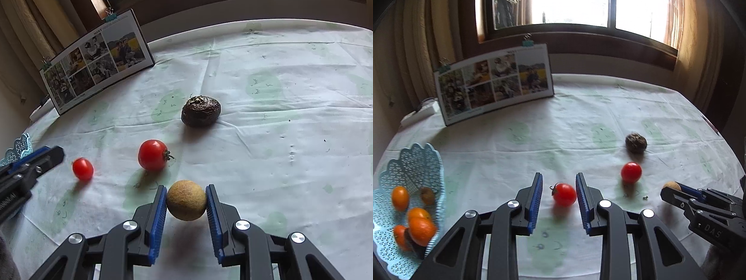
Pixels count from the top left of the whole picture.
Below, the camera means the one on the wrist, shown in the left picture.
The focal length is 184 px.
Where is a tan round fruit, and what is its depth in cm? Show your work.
Pixel: (186, 200)
Endpoints: (186, 180), (186, 221)
Apparent size = 221 - 180 = 41 px
Actual size: about 2.6 cm
Depth = focal length * actual size / apparent size = 184 * 2.6 / 41 = 11.7 cm
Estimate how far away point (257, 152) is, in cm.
14.5
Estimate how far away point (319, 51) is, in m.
0.215
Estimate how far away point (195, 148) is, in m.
0.174
